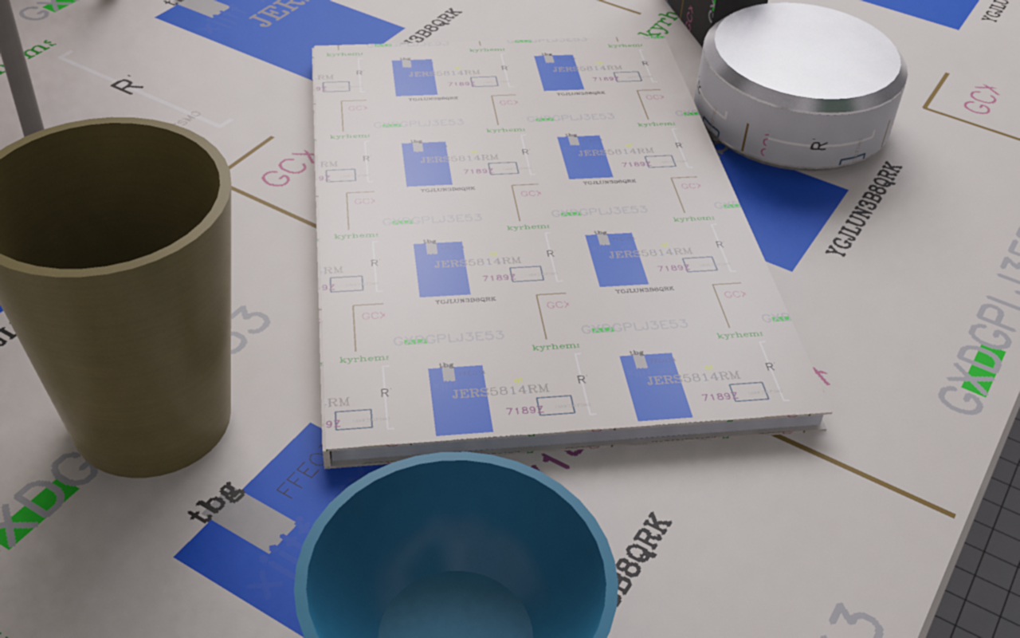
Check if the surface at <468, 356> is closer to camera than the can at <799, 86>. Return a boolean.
True

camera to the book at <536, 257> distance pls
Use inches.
16.7

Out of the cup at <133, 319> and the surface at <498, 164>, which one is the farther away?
surface at <498, 164>

